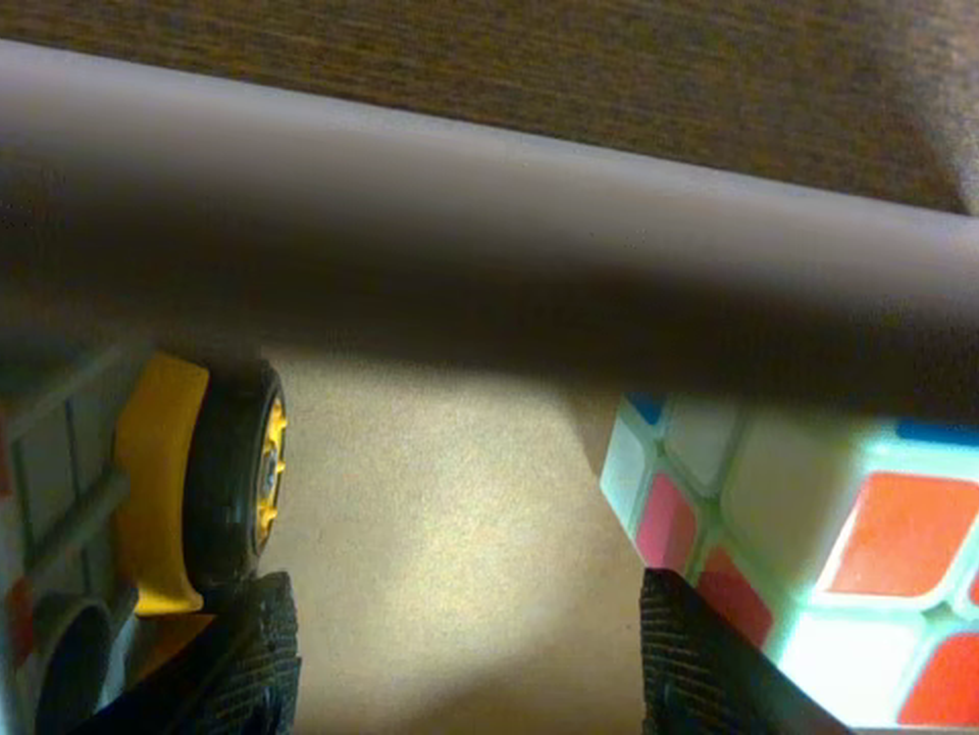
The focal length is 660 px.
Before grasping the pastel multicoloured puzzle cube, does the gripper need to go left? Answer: no
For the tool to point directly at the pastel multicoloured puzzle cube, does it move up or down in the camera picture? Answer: up
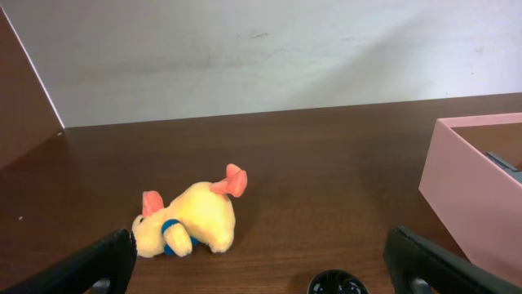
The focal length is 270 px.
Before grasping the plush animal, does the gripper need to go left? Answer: yes
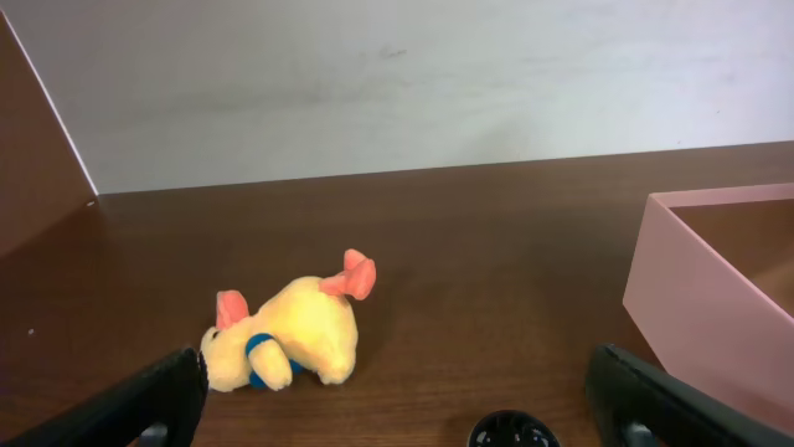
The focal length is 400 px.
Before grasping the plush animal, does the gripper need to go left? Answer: yes
